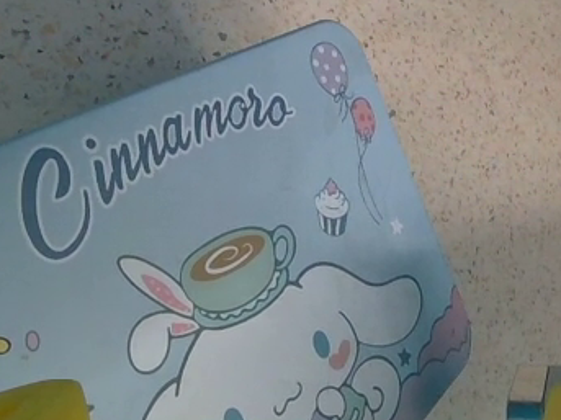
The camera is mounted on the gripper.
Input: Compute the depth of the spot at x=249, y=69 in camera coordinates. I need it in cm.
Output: 16.9 cm
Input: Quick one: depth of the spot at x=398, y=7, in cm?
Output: 35.0 cm
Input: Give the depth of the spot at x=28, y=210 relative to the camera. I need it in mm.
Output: 128 mm
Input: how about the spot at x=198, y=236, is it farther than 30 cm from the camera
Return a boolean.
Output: False
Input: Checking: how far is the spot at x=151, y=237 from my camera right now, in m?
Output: 0.144 m
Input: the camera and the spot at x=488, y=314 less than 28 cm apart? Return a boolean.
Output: False
